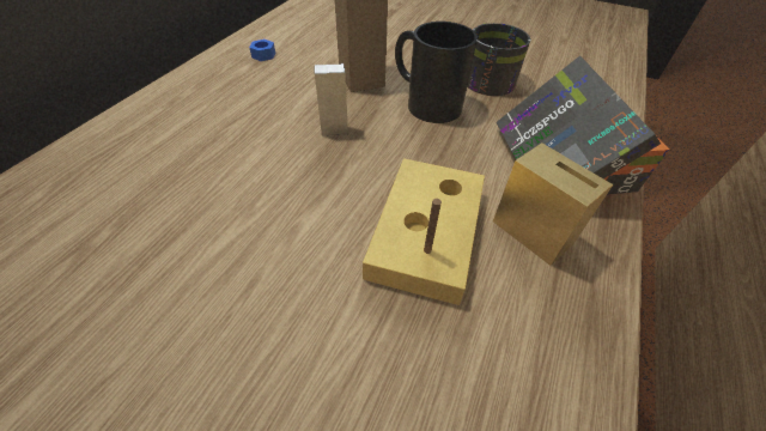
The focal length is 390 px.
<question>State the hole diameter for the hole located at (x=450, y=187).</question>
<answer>0.022 m</answer>
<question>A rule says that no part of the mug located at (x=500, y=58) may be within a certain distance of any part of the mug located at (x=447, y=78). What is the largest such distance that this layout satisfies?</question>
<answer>0.032 m</answer>
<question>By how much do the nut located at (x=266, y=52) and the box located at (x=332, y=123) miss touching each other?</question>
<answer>0.189 m</answer>
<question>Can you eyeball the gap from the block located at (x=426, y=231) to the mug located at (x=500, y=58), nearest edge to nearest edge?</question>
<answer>0.190 m</answer>
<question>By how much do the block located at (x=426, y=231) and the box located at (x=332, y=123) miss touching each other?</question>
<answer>0.094 m</answer>
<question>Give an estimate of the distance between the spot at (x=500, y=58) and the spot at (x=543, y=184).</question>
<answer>0.247 m</answer>
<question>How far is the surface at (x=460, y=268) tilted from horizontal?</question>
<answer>0°</answer>
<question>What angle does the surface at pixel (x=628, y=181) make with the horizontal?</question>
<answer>90°</answer>
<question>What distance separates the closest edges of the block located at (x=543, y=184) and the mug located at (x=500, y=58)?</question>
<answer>0.199 m</answer>
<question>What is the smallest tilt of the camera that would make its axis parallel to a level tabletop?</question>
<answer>49°</answer>
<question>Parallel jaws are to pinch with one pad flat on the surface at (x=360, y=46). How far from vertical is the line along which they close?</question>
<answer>90°</answer>
